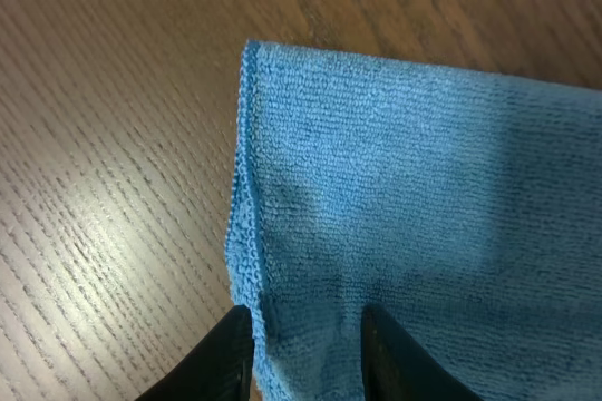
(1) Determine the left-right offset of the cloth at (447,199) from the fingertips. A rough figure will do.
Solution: The left/right gap between the gripper fingers and the cloth at (447,199) measures 5 centimetres to the right.
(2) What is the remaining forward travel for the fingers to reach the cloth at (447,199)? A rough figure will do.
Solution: Only counting the approach direction, the cloth at (447,199) is forward of the fingertip plane by 3 centimetres.
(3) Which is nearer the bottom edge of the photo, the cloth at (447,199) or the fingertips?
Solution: The fingertips are closer to the bottom edge than the cloth at (447,199).
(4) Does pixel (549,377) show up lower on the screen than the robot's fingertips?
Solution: Yes.
